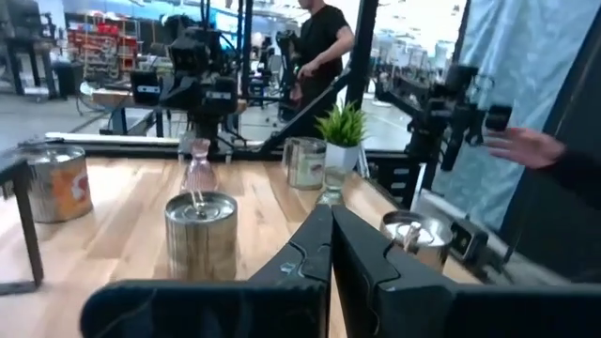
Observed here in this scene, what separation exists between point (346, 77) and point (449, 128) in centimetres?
27.5

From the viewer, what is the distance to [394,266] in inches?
2.49

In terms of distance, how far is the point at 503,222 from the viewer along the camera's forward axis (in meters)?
2.23

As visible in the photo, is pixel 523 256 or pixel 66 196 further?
pixel 523 256

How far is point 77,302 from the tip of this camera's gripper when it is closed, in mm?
323

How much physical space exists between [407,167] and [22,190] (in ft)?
2.69

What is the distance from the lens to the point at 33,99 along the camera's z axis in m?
3.80

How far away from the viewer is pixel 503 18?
190.7 centimetres

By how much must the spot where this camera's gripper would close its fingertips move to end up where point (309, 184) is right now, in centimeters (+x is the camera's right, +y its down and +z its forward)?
(0.3, 0.5, 51.2)

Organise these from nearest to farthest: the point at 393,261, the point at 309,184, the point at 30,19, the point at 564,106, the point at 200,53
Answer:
the point at 393,261 < the point at 200,53 < the point at 309,184 < the point at 564,106 < the point at 30,19

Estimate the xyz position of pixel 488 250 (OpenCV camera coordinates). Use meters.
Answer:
(0.258, 0.108, 0.418)

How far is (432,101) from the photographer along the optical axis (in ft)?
2.46

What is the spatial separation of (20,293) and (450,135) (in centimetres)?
79.8

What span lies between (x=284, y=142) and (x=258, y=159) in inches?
3.03

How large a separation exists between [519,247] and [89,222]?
8.138ft

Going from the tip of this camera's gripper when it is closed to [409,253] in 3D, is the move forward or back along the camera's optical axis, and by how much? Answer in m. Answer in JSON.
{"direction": "forward", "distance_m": 0.189}

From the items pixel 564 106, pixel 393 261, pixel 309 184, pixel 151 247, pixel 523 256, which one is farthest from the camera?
pixel 523 256

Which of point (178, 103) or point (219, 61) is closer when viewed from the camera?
point (178, 103)

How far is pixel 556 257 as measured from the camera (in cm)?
182.4

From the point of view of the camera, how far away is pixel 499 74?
200.8cm

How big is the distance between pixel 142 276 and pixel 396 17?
310.2cm

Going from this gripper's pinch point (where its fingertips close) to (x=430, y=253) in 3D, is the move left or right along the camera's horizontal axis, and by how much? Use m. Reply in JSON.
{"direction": "right", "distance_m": 0.115}

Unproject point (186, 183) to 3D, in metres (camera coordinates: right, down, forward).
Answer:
(-0.217, 0.021, 0.567)

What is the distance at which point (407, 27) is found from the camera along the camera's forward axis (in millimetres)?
2781

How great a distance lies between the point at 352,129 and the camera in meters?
0.70

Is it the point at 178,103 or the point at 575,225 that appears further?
the point at 575,225

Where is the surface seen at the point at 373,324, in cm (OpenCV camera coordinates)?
(1.4, 3.1, 6.2)
